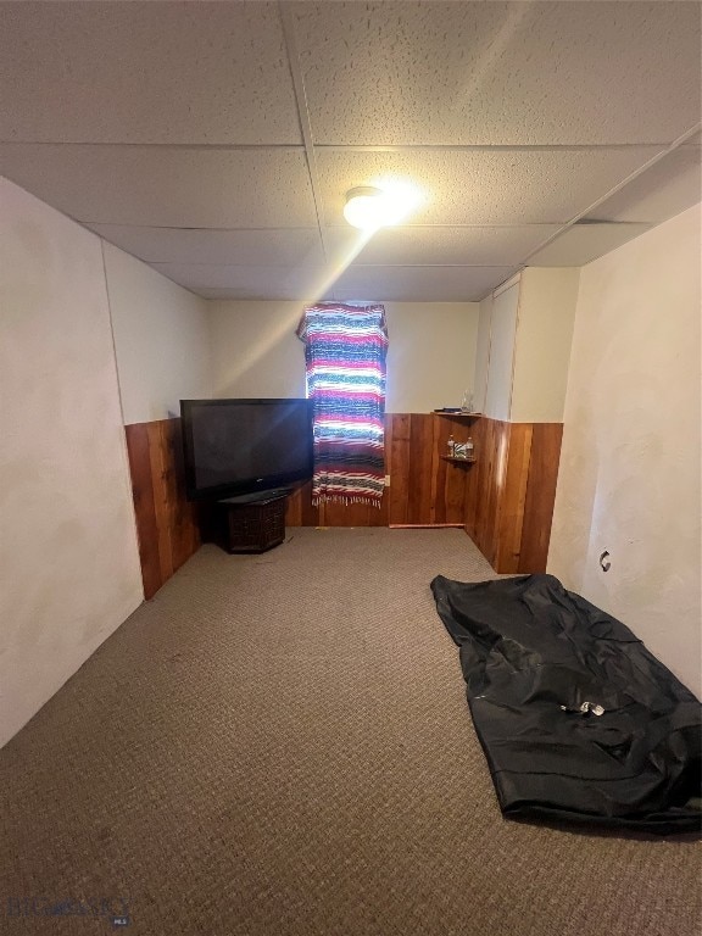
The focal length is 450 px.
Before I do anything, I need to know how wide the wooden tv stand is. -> ~51 cm
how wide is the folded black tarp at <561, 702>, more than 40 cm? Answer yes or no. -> yes
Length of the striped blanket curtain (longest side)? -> ~149 cm
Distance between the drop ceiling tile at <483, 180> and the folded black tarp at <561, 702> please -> ~199 cm
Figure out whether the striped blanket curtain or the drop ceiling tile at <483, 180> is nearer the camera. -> the drop ceiling tile
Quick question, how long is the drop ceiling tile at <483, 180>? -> ~121 cm
